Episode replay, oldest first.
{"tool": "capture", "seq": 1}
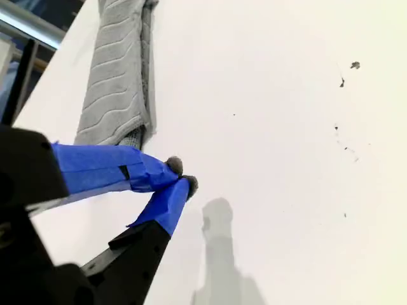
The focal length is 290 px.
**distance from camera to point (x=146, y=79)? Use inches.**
Approximately 10.5 inches.

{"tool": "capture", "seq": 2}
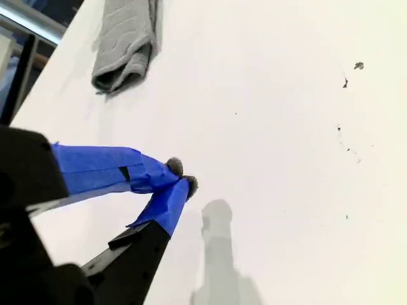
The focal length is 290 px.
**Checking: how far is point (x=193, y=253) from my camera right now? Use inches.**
Approximately 6.2 inches.

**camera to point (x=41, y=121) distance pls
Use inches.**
Approximately 20.3 inches.

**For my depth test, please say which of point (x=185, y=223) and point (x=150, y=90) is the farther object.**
Point (x=150, y=90).

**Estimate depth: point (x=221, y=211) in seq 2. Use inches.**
Approximately 6.1 inches.

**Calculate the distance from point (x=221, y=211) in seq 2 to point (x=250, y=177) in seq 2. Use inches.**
Approximately 1.0 inches.

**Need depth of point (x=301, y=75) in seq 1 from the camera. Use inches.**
Approximately 5.8 inches.

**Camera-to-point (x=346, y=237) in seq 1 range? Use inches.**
Approximately 4.2 inches.

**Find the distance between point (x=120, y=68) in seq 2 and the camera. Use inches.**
Approximately 11.7 inches.

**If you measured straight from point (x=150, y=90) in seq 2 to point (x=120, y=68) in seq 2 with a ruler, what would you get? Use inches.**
Approximately 2.5 inches.

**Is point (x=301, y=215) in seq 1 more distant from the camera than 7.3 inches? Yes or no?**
No.

